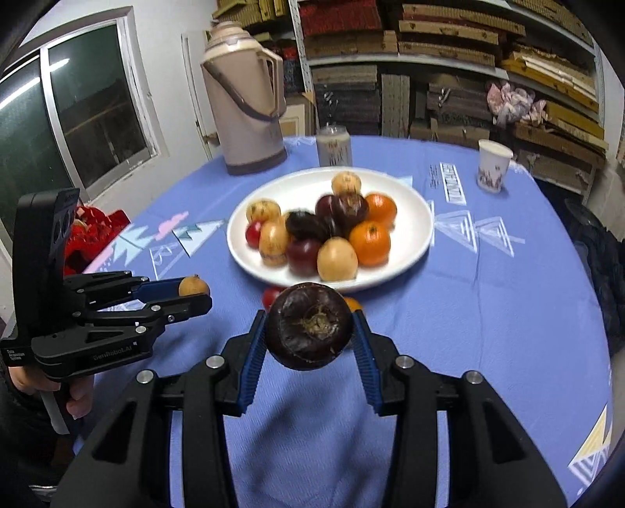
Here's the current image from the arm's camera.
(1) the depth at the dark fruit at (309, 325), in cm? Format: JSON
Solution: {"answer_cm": 10.0}
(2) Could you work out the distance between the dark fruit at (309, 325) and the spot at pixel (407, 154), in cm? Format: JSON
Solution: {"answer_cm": 52.7}
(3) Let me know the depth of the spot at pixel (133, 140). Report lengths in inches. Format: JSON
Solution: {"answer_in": 41.1}
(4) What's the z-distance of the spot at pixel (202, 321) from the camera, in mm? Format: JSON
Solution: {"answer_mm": 237}
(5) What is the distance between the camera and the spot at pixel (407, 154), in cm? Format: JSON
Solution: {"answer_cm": 49.0}
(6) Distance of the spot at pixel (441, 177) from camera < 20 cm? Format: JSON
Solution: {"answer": false}
